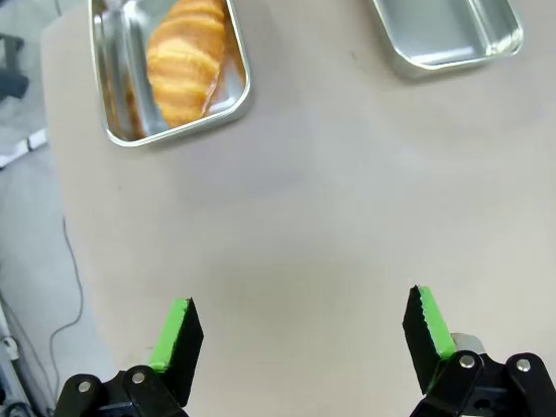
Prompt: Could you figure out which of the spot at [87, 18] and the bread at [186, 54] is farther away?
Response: the spot at [87, 18]

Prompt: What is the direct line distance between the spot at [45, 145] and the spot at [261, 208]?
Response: 1381 mm

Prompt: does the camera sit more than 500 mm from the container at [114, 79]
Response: no

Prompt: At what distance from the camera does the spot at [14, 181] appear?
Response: 1317 mm

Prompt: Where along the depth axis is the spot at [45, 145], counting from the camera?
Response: 1292 mm

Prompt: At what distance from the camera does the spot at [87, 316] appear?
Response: 1306 mm

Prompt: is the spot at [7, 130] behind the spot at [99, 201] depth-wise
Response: yes

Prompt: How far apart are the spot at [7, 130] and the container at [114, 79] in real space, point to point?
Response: 1523 mm

